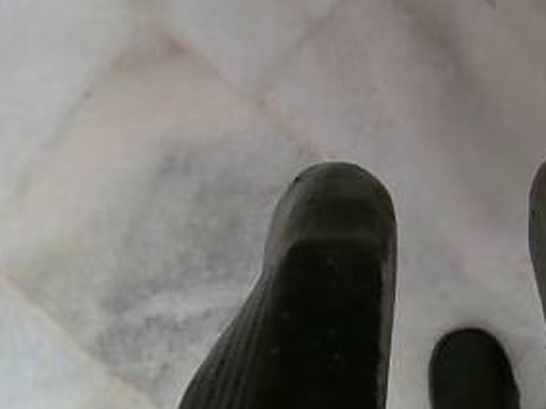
Operator: What is the distance between point (89,83) and point (26,388), measured point to point?
a. 36.8 cm
b. 72.9 cm
c. 26.1 cm
d. 51.8 cm
Robot: c
Operator: Could you estimate how far point (26,388) is from the camera?
a. 139.7 cm
b. 70.4 cm
Robot: b
Operator: Range to point (89,83)?
a. 71.0 cm
b. 138.5 cm
c. 36.3 cm
Robot: a
Operator: Say the depth of point (178,199).
a. 188.7 cm
b. 41.6 cm
c. 68.9 cm
d. 114.0 cm
Robot: c
Operator: How far into the scene is point (464,269), counting from the camera?
a. 20.1 cm
b. 115.0 cm
c. 64.3 cm
d. 36.0 cm
Robot: c
